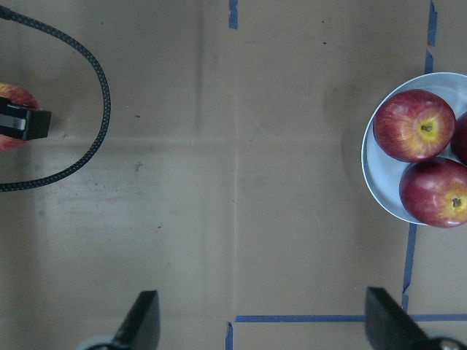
<question>Which half of the frame is the better place to drop a tool that must not touch the apple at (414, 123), left or right?</question>
<answer>left</answer>
<question>To push the apple out of the shot without it ever being centred, should the camera turn right or left?</question>
<answer>left</answer>
